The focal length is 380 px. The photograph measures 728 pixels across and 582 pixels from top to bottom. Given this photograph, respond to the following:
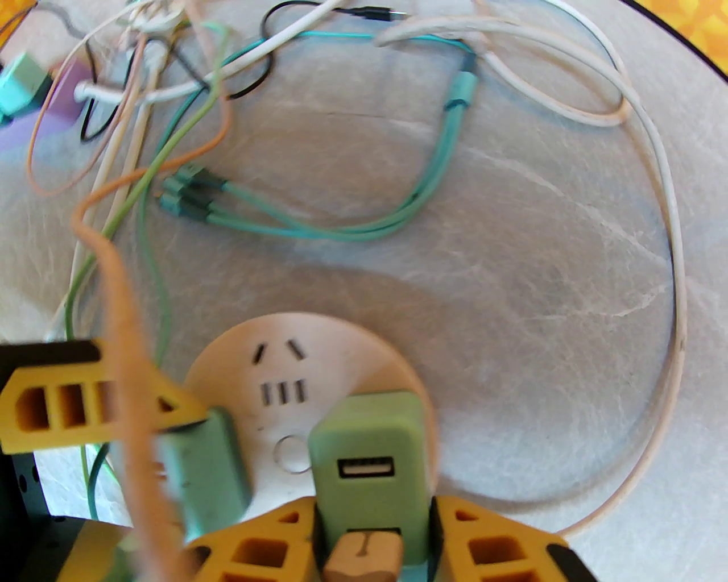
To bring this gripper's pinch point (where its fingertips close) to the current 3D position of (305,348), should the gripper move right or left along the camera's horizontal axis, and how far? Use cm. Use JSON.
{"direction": "left", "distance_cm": 2.3}

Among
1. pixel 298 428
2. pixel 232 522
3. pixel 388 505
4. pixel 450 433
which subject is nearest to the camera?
pixel 388 505

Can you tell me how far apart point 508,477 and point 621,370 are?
0.248ft

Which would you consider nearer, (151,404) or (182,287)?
(151,404)

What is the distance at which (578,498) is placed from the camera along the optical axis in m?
0.15

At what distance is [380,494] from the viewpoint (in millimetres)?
77

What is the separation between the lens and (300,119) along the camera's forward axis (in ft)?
0.54

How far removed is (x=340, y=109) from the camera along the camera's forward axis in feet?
0.54

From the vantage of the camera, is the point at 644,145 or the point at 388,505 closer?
the point at 388,505

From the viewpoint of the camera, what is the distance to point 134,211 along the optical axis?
0.16 meters

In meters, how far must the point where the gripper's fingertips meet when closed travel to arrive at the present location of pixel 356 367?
0.05

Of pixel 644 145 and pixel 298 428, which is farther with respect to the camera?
pixel 644 145

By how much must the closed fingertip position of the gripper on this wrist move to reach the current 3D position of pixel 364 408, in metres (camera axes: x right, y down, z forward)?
(-0.003, -0.024, 0.005)

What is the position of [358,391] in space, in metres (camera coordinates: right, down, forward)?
(-0.003, 0.026, 0.125)

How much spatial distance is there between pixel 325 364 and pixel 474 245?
0.269 ft

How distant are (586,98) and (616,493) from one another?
0.22 meters

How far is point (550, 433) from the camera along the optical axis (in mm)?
153

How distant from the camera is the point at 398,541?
0.236 feet

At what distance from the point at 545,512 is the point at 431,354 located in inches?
3.97

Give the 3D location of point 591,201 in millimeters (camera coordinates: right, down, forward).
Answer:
(110, -55, 158)

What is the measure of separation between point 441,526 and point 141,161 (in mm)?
210

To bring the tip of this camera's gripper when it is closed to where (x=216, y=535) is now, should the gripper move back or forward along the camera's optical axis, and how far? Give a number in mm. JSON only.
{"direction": "back", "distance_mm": 26}

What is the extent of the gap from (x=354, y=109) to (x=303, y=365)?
0.398ft

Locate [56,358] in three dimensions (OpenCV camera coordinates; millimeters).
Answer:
(-72, 11, 64)

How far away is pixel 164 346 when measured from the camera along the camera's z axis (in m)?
0.16

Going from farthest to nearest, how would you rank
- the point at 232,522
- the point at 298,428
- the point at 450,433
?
the point at 450,433
the point at 298,428
the point at 232,522

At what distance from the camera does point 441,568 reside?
2.56 inches
